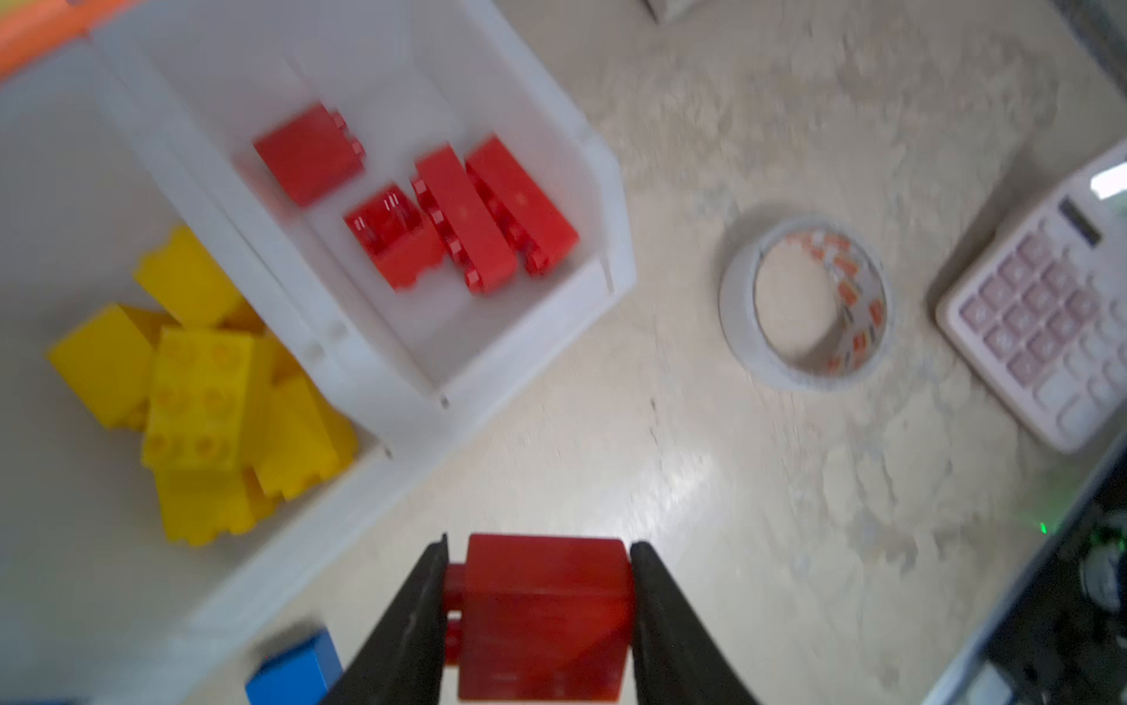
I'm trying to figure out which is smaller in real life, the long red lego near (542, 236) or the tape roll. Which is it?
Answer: The long red lego.
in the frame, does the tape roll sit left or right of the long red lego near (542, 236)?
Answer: Right.
